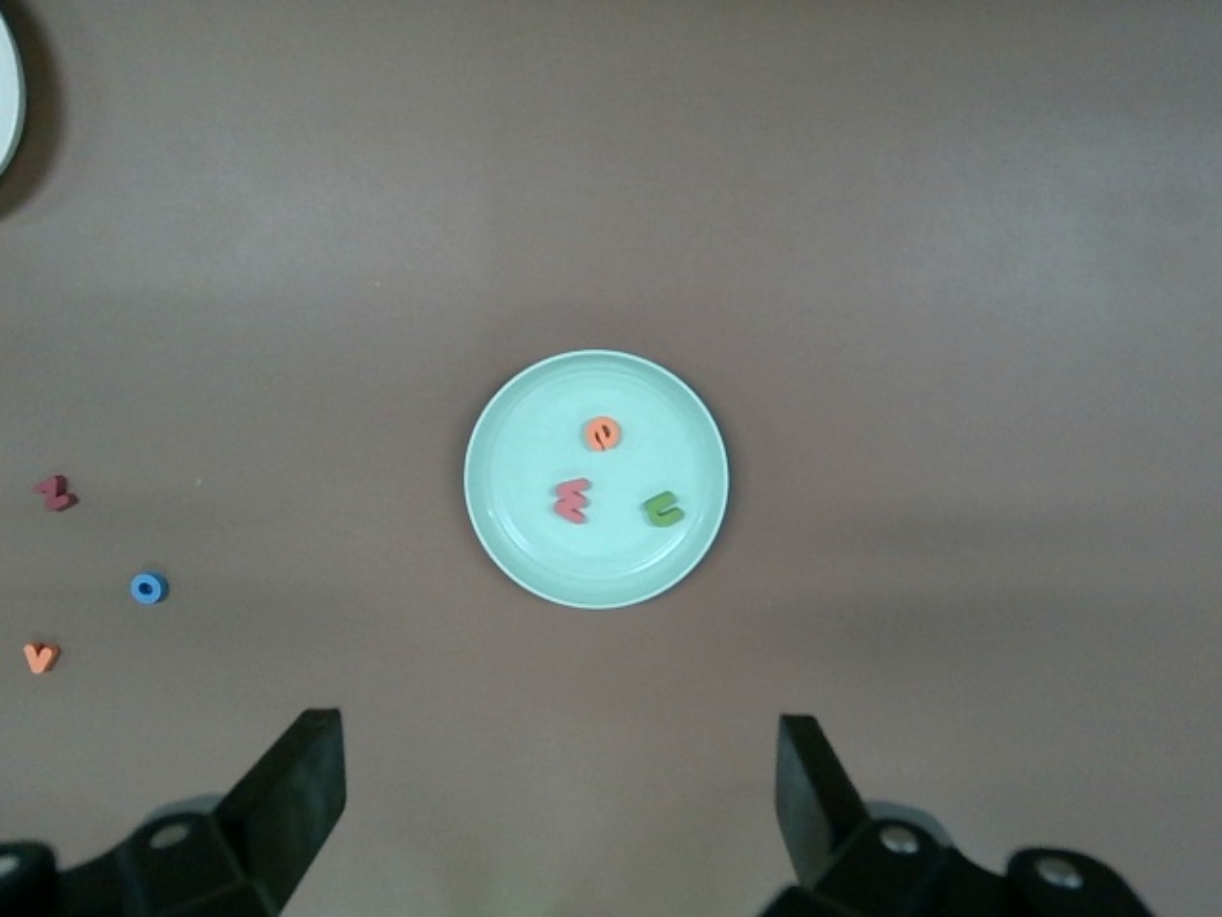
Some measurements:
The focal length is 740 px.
width (the blue plate at (596, 526))	20 cm
the blue plate at (596, 526) depth value	58 cm
